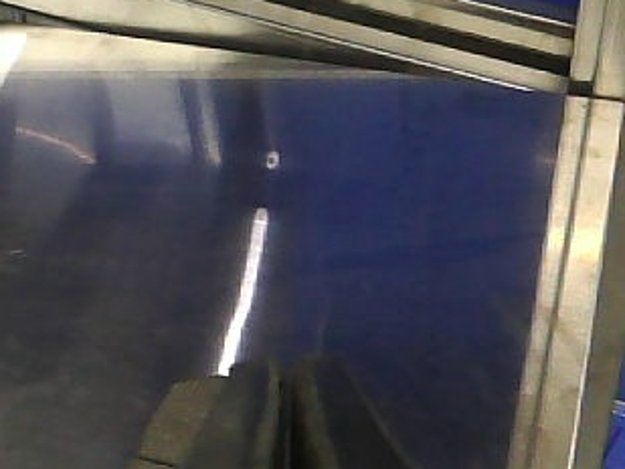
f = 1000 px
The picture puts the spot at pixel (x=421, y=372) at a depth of 44.3 cm.
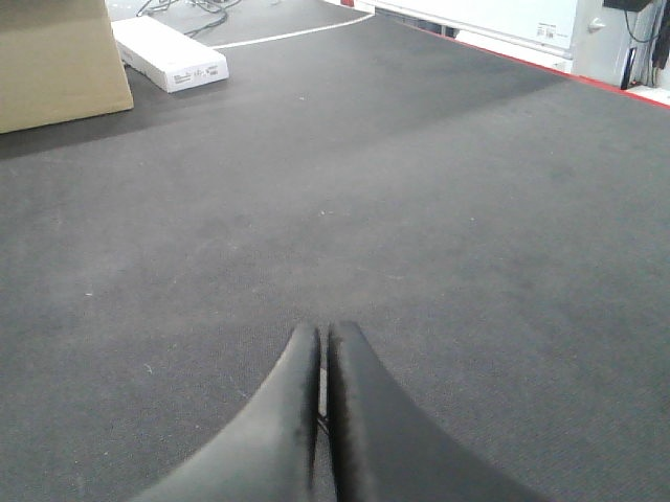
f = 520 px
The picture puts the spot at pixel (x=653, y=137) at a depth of 75.1 cm.
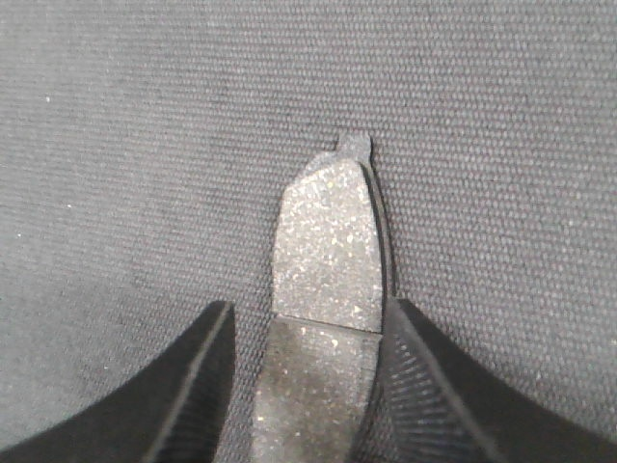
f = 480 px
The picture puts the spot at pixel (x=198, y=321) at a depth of 10.3 cm.
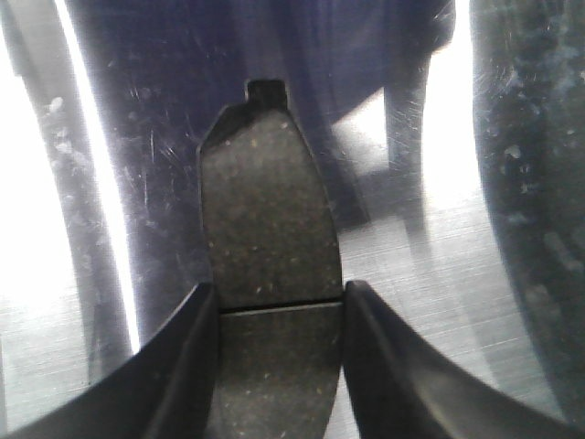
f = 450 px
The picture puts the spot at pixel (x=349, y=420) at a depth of 25.3 cm.
